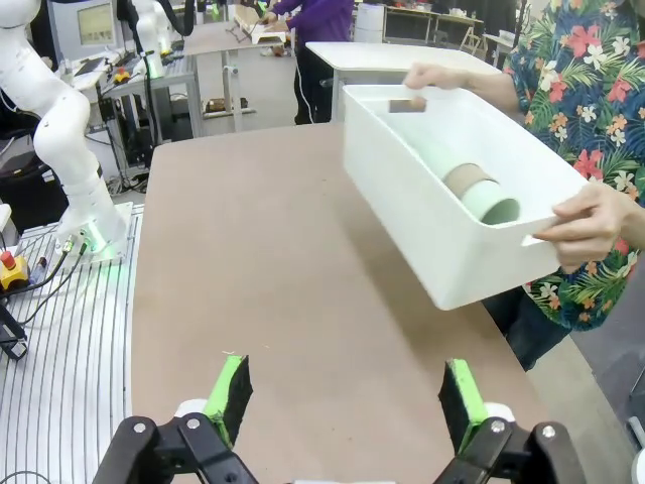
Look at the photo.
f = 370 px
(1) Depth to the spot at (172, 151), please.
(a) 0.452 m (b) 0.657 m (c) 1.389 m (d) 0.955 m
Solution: d
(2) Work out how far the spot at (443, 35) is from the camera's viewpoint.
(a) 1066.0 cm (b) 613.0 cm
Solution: b
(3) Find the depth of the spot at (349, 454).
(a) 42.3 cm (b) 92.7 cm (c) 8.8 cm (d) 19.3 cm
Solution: a
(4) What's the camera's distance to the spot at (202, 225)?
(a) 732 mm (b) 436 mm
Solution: a
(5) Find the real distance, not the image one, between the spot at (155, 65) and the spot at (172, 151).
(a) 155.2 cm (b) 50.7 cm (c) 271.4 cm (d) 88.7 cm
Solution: a
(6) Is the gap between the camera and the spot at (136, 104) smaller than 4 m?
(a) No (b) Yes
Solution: b
